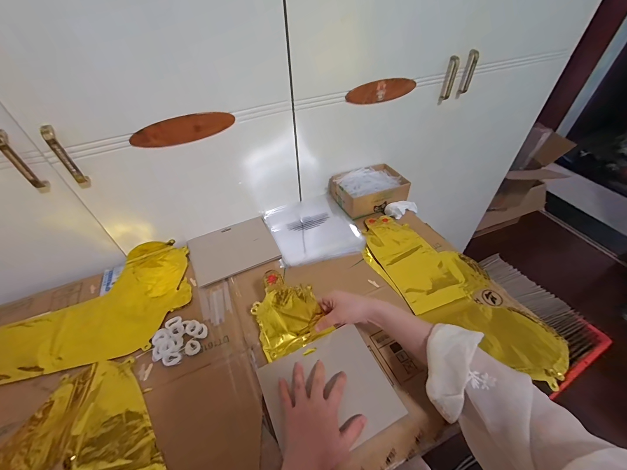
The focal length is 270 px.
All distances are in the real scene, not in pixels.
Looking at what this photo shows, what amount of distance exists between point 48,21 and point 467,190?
1.640m

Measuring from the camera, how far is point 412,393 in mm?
441

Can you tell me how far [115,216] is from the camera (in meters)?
0.599

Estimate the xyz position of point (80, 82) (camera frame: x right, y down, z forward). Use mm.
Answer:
(-467, -305, 539)

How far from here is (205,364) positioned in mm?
483

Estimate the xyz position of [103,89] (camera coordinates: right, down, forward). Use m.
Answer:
(-0.436, -0.302, 0.558)

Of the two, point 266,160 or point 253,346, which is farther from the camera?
point 266,160

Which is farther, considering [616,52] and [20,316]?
[616,52]

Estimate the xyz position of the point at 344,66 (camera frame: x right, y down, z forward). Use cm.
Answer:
(6.7, -36.6, 58.1)

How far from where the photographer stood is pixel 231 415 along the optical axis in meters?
0.425

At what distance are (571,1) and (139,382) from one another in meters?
1.421

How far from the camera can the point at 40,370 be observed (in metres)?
0.478

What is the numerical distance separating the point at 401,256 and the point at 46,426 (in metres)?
0.707

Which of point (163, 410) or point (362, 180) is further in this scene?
point (362, 180)

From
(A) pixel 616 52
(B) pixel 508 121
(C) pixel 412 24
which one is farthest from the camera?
(A) pixel 616 52

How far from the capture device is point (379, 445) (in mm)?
394

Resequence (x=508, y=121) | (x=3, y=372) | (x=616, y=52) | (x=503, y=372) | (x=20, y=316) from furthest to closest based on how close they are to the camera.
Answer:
(x=616, y=52)
(x=508, y=121)
(x=20, y=316)
(x=3, y=372)
(x=503, y=372)

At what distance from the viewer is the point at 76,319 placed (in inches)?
21.70

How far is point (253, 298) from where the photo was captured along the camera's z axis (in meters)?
0.564

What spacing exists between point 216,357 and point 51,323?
1.195ft

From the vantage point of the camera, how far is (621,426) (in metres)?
1.159

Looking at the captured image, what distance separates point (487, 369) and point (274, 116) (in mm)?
622

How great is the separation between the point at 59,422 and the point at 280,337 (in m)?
0.361
